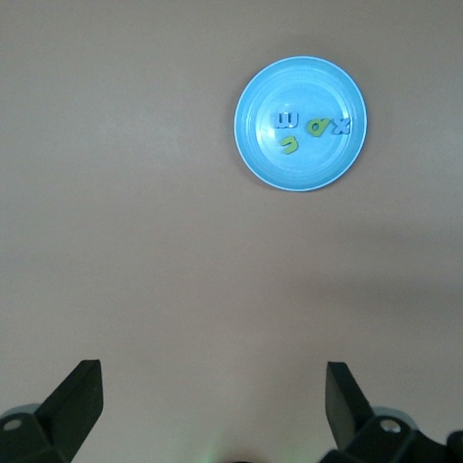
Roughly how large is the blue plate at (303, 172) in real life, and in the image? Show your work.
Actual size ≈ 20.0 cm
Opposite edges: (252, 172), (349, 75)
Size in pixels = √((349 − 252)² + (172 − 75)²) = 137 px
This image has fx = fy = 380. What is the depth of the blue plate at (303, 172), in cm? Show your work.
Depth = focal length × actual size ÷ size in pixels = 380 × 20.0 ÷ 137 = 55.5 cm
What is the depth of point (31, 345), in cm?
71.3
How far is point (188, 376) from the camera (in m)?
0.69
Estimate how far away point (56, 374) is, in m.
0.72
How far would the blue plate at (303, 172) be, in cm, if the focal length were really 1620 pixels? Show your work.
Depth = focal length × actual size ÷ size in pixels = 1620 × 20.0 ÷ 137 = 236.5 cm
